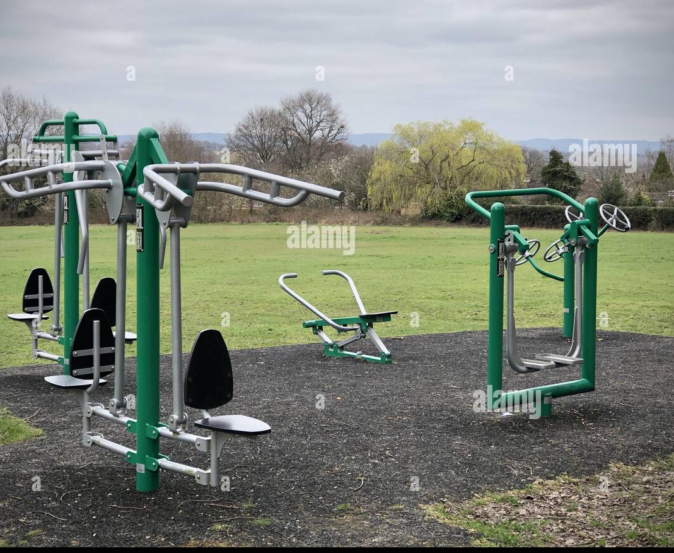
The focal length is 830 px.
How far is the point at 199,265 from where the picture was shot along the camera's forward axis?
74.7 ft

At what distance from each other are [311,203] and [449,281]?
2349cm

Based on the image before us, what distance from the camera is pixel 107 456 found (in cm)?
552

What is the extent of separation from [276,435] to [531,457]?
1.82 metres

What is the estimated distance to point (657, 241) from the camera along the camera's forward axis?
33.3 meters

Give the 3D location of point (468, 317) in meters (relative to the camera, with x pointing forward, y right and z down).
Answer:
(13.70, 2.15, 0.67)

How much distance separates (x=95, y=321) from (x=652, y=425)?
14.0 feet

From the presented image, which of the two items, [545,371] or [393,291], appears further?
[393,291]

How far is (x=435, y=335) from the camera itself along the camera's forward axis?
11153 millimetres

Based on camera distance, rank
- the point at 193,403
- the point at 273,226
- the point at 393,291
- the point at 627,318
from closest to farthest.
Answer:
the point at 193,403
the point at 627,318
the point at 393,291
the point at 273,226

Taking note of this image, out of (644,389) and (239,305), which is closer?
(644,389)

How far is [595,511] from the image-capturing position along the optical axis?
468 cm

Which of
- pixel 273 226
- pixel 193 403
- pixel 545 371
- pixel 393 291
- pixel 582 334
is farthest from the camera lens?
pixel 273 226

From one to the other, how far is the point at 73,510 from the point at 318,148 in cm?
4748

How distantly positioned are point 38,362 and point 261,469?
4.93 meters

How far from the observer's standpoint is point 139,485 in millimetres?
4808

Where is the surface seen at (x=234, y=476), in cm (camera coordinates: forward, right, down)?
(518, -64, 124)

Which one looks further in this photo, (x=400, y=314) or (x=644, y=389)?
(x=400, y=314)

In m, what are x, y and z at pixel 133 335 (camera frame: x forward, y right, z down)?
(7.24, -1.78, 0.51)

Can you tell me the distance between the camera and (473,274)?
21.7m

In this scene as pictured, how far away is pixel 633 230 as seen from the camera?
39728 millimetres

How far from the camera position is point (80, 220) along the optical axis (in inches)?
237
